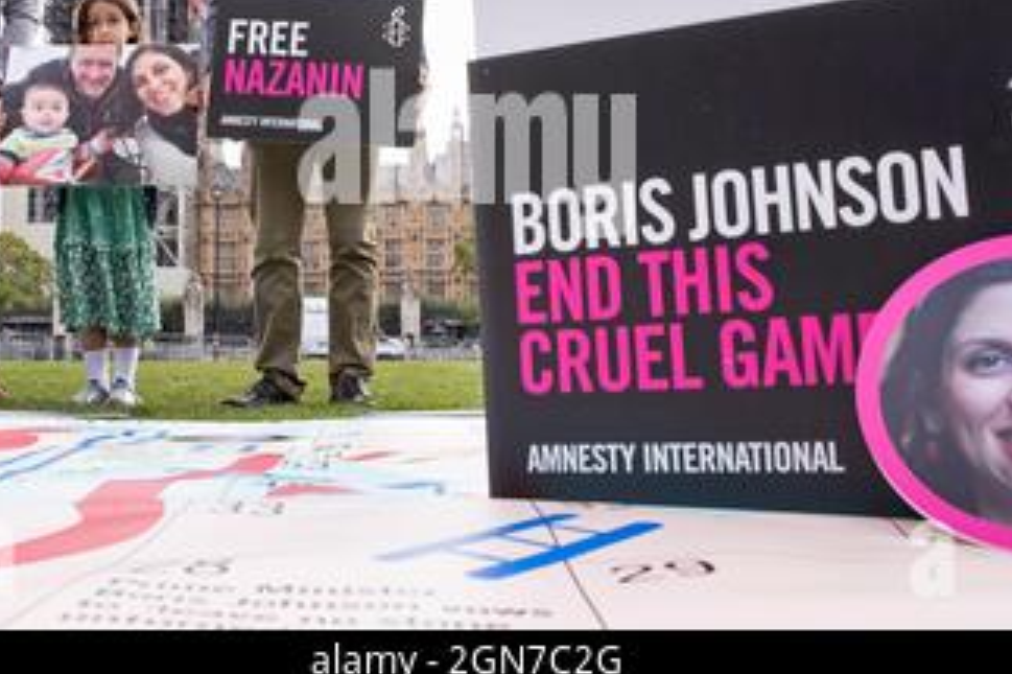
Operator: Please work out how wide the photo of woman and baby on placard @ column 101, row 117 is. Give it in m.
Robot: 0.56
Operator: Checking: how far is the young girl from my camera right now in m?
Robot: 4.54
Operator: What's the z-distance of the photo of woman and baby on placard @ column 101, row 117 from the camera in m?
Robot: 4.42
